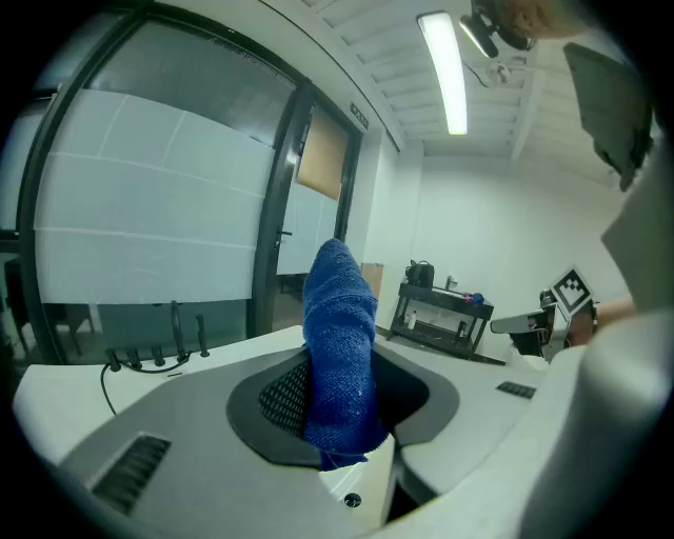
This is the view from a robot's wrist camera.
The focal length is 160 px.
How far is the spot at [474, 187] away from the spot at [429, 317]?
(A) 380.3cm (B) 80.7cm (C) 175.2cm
C
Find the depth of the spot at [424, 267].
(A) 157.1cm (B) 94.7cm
A
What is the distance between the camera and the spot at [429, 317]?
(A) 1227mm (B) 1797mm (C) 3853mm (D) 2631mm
B
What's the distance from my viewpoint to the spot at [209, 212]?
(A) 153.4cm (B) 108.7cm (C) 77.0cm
C
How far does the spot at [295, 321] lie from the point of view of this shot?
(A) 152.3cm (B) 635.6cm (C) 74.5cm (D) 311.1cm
A
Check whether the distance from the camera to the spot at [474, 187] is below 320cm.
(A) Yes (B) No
A
